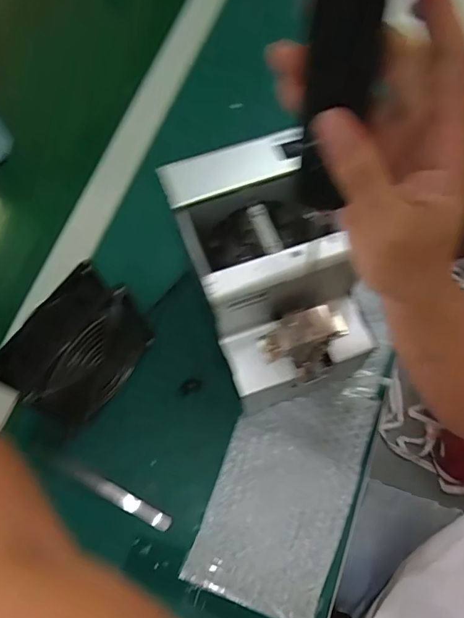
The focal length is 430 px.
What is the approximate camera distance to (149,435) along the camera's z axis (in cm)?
41.3

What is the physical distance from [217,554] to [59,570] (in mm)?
186

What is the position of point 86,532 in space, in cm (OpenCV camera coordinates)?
(-12.9, 20.3, 36.5)

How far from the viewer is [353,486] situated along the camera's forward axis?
0.368 metres

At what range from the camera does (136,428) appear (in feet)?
1.355

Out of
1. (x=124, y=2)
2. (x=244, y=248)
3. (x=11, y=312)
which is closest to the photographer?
(x=244, y=248)

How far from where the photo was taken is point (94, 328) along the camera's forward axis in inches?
14.06

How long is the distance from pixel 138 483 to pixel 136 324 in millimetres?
147

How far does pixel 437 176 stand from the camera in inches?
8.46

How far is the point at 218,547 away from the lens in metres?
0.356

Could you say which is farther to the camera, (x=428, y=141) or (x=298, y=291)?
(x=298, y=291)

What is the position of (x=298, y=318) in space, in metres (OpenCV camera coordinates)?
(0.054, 0.012, 0.347)

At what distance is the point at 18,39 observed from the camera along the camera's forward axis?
0.975 m

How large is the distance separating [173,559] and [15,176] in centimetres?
52.7

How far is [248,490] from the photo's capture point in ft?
1.240

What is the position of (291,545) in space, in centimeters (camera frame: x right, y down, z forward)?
(5.4, 21.7, 35.6)

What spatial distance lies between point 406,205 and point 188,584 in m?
0.343

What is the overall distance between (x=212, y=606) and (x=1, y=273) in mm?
488

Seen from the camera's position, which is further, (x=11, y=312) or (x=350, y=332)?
(x=11, y=312)

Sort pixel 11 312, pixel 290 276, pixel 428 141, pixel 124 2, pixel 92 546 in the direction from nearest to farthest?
1. pixel 428 141
2. pixel 290 276
3. pixel 92 546
4. pixel 11 312
5. pixel 124 2

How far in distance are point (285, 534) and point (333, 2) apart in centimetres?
38.9

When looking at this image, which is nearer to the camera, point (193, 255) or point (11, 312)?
point (193, 255)

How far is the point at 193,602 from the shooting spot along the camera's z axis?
339 millimetres
